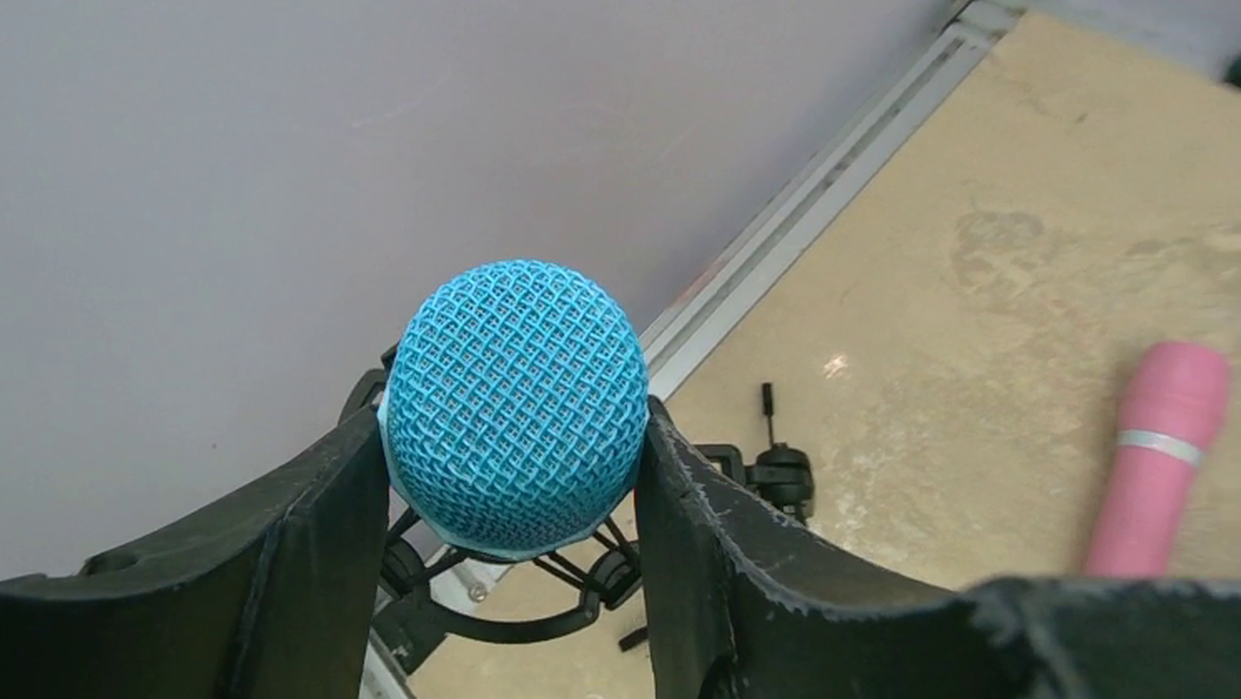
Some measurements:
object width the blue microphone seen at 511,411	4 centimeters
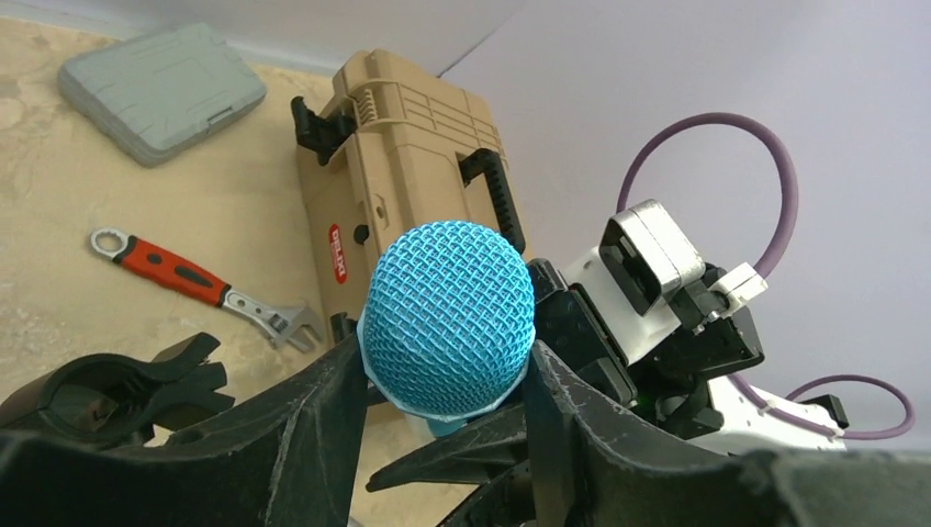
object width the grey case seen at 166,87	13 centimeters
